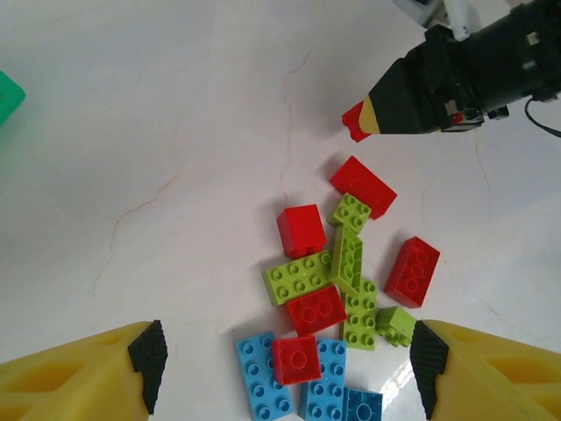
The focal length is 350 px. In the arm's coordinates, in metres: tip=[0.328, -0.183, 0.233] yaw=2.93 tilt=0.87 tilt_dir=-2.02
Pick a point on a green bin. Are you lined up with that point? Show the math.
Green bin: pixel (7, 95)
Going straight down, the gripper lands at: (219, 347)
Gap right in the image ≈ -0.184 m
Gap up in the image ≈ 0.192 m
Image right, in the arm's axes = (cos(yaw), sin(yaw)) = (cos(2.93), sin(2.93)) = (-0.978, 0.210)
Image up, in the arm's axes = (-sin(yaw), cos(yaw)) = (-0.210, -0.978)
Move = gap right × image right + gap up × image up = -0.184 × (-0.978, 0.210) + 0.192 × (-0.210, -0.978) = (0.140, -0.226) m
Target = tip + move = (0.328, -0.183) + (0.140, -0.226) = (0.468, -0.409) m
Length of the move = √(0.140² + (-0.226)²) = 0.266 m
Lined up (within 0.02 m)? 0.266 ≥ 0.02, so no
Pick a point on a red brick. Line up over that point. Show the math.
Red brick: pixel (354, 121)
Going straight down, the gripper lands at: (219, 347)
Gap right in the image ≈ 0.111 m
Gap up in the image ≈ 0.198 m
Image right, in the arm's axes = (cos(yaw), sin(yaw)) = (cos(2.93), sin(2.93)) = (-0.978, 0.210)
Image up, in the arm's axes = (-sin(yaw), cos(yaw)) = (-0.210, -0.978)
Move = gap right × image right + gap up × image up = 0.111 × (-0.978, 0.210) + 0.198 × (-0.210, -0.978) = (-0.150, -0.170) m
Target = tip + move = (0.328, -0.183) + (-0.150, -0.170) = (0.178, -0.353) m
Length of the move = √((-0.150)² + (-0.170)²) = 0.227 m
Lined up before moving (within 0.02 m)? 0.227 ≥ 0.02, so no
